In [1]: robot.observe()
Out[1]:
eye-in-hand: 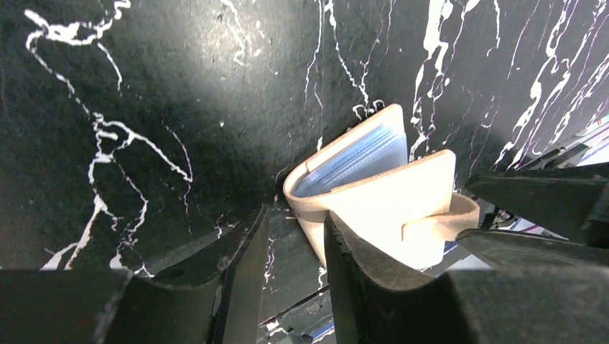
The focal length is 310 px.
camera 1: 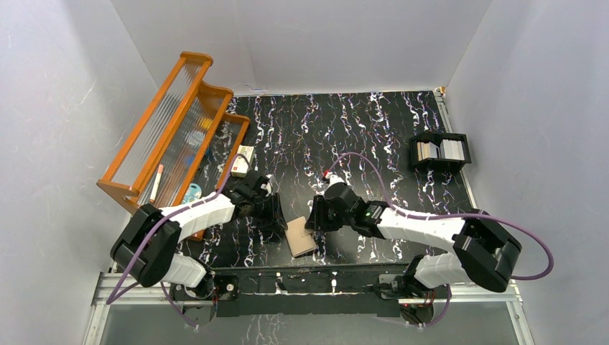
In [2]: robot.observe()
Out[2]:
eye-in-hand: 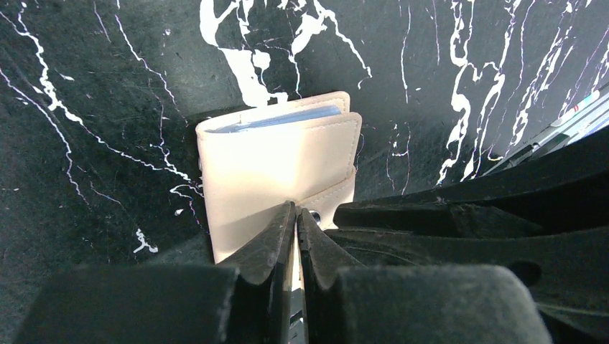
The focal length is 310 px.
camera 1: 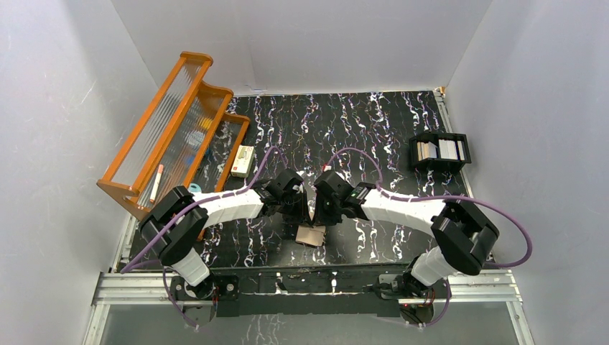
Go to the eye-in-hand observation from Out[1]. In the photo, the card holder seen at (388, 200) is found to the right of the gripper.
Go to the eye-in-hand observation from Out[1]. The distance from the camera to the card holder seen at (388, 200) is 5.9 inches.
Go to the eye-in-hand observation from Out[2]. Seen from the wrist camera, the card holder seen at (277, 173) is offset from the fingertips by 0.3 inches to the left.
